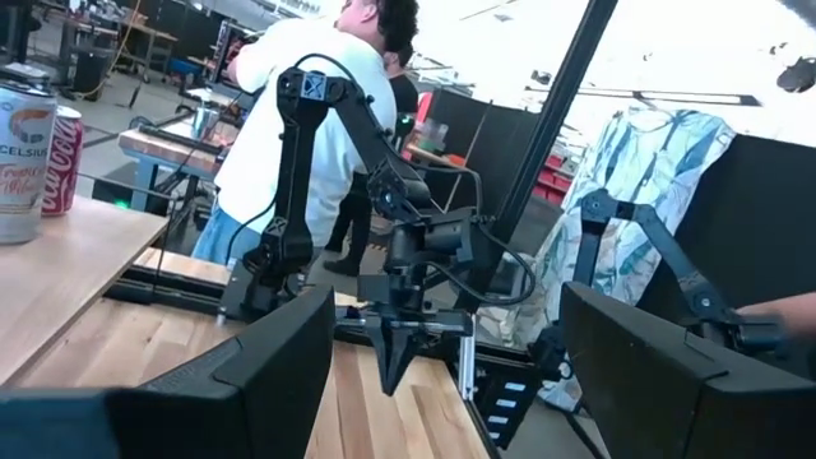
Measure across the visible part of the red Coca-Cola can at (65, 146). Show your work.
Physical size ≈ 12.8 cm
Opposite edges: (55, 215), (72, 108)
Apparent size = √((72 − 55)² + (215 − 108)²) = 108 px
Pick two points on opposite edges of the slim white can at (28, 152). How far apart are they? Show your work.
Physical size ≈ 15.6 cm
Opposite edges: (28, 86), (28, 240)
Apparent size = 240 − 86 = 154 px
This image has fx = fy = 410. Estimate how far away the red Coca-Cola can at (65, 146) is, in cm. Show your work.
Depth = focal length × physical size ÷ apparent size = 410 × 12.8 ÷ 108 = 48.6 cm
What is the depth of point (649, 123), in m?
2.350
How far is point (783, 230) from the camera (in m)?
1.697
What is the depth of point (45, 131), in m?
0.389
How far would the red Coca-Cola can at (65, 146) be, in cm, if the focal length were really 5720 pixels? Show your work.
Depth = focal length × physical size ÷ apparent size = 5720 × 12.8 ÷ 108 = 677.9 cm
